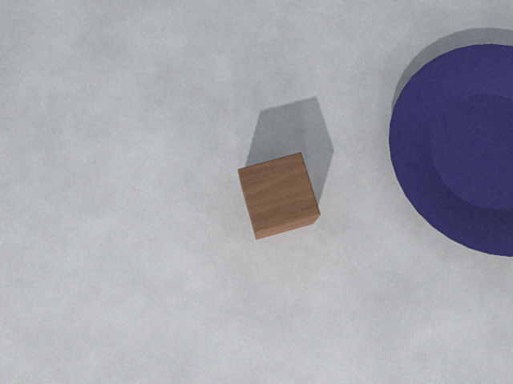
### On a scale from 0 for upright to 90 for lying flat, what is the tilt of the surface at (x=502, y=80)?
65 degrees

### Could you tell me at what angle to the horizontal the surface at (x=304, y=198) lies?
0 degrees

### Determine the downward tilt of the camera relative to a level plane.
78 degrees

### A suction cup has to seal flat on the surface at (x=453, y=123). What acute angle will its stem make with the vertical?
0 degrees

